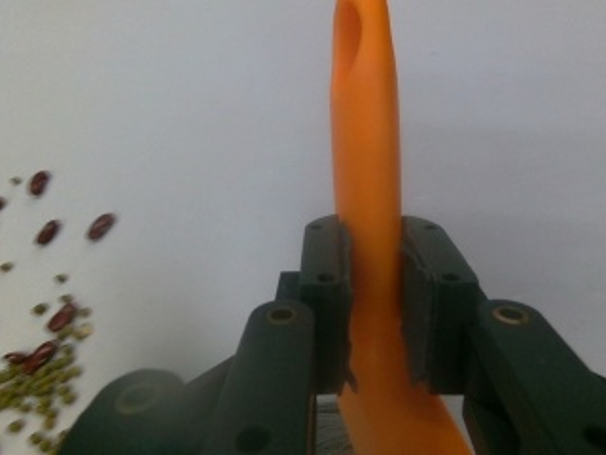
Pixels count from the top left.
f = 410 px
Q: Is the gap between the camera and the orange shaft near 368,143 smaller than 0.05 m?
1. Yes 2. No
A: 2
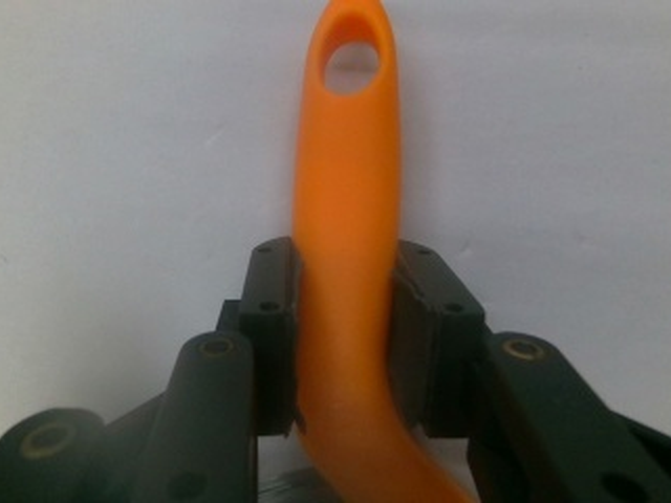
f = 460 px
Q: Is the gap between the camera and point 340,357 smaller than 0.06 m?
1. Yes 2. No
A: 2
